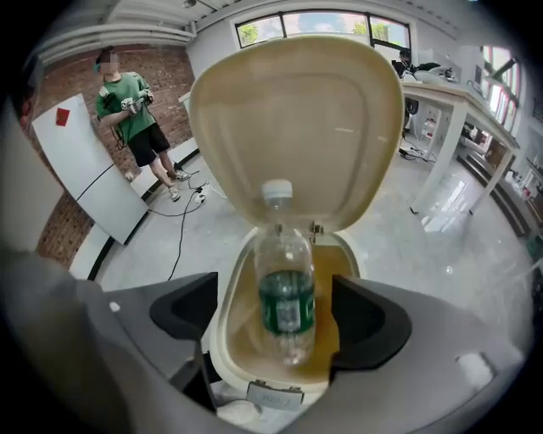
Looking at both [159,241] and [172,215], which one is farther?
[172,215]

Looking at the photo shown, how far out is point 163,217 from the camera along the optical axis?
1.048m

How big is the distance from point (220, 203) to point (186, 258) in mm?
502

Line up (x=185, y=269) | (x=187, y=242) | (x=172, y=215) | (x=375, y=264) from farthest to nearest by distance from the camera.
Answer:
(x=172, y=215)
(x=187, y=242)
(x=185, y=269)
(x=375, y=264)

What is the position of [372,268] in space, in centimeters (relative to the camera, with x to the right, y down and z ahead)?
(44.3, 25.5, 47.1)

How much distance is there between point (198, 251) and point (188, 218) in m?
0.388

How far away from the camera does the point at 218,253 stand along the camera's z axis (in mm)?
704

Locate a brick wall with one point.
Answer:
(177, 68)

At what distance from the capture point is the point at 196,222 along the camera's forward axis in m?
0.914

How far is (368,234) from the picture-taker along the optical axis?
22.87 inches

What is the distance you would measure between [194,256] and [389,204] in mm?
1279

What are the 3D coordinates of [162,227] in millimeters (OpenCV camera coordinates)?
(-1046, 142, 953)

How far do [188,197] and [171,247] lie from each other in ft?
1.881

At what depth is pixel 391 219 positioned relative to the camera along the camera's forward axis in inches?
23.46

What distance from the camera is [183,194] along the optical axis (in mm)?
1244

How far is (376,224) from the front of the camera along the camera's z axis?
0.606 meters

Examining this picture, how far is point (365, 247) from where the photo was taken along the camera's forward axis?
1.777 ft

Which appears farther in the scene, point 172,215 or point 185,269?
point 172,215
